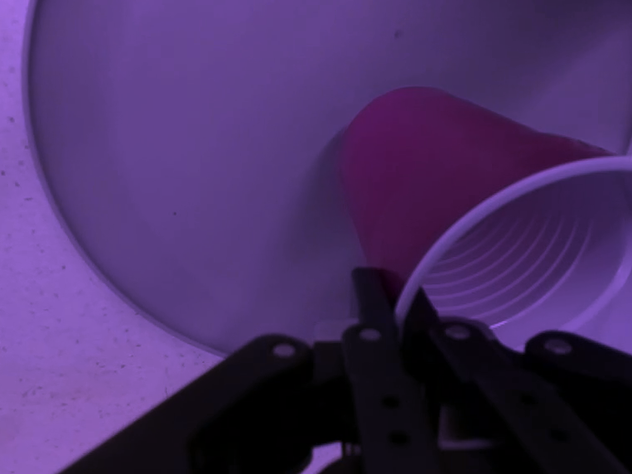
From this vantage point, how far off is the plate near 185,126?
About 26.7 centimeters.
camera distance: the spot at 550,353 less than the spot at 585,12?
Yes.
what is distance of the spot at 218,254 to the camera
About 29.8 centimeters.
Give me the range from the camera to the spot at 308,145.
About 27.8 centimeters.
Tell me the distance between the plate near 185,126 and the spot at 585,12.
About 17.7 centimeters.
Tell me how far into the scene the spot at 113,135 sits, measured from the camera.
About 26.4 centimeters.
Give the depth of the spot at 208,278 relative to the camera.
About 30.3 centimeters.
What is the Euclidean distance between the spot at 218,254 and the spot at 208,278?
About 1.4 centimeters.
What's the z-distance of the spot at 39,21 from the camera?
About 23.0 centimeters.
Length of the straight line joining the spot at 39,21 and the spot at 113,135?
About 5.5 centimeters.
